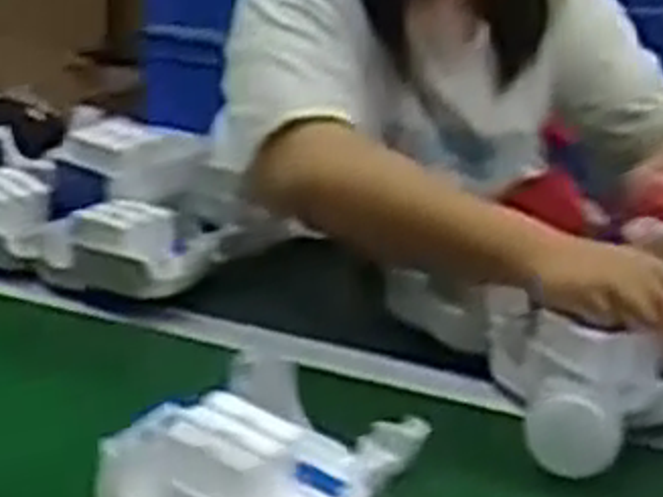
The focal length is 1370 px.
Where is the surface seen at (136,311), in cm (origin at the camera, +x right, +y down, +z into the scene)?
(-16.3, 5.3, 114.1)

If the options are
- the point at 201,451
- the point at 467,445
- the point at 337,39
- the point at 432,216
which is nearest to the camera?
the point at 201,451

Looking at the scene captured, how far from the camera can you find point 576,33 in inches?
54.38

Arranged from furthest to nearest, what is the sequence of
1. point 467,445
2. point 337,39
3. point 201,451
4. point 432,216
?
point 337,39 → point 432,216 → point 467,445 → point 201,451

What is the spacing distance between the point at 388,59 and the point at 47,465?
1.622 feet

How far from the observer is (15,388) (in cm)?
124.3

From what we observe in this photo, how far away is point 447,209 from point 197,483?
364 mm

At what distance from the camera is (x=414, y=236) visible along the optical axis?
1.10 m

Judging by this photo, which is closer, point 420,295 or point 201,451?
point 201,451

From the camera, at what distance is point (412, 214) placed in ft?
3.58

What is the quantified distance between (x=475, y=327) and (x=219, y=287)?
382 millimetres

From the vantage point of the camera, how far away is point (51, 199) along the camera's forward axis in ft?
4.13

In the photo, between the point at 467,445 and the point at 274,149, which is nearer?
the point at 467,445

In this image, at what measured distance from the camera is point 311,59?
49.38 inches

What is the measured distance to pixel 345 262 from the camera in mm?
1271

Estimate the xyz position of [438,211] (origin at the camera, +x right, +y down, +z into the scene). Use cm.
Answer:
(8.3, -2.8, 107.0)

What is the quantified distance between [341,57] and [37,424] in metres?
0.44

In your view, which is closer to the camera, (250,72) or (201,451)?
(201,451)

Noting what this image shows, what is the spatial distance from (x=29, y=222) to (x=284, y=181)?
242mm

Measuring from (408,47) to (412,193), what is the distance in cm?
29.1

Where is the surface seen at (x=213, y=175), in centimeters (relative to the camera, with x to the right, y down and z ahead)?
(-11.2, -6.9, 130.3)

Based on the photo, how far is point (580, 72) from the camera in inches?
54.34

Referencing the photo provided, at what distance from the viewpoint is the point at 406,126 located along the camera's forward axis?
1.33m
